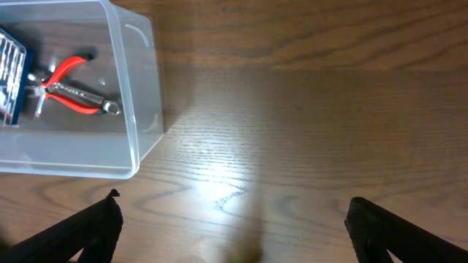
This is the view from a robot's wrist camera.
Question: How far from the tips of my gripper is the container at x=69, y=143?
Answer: Close to 35.6 centimeters.

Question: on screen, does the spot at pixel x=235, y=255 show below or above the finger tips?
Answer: In the picture, the spot at pixel x=235, y=255 is below the finger tips.

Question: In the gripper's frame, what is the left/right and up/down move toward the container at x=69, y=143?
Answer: It's 24.6 centimeters left and 9.3 centimeters down.

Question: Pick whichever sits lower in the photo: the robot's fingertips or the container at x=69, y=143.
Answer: The robot's fingertips are lower in the photo.

